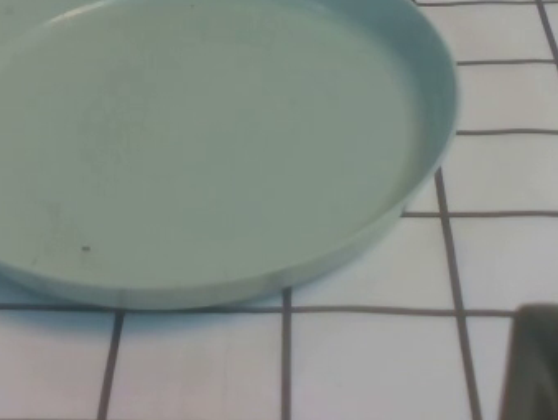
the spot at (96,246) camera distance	12.7 in
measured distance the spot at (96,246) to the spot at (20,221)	1.2 in
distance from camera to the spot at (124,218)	13.1 in
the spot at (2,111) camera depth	14.7 in
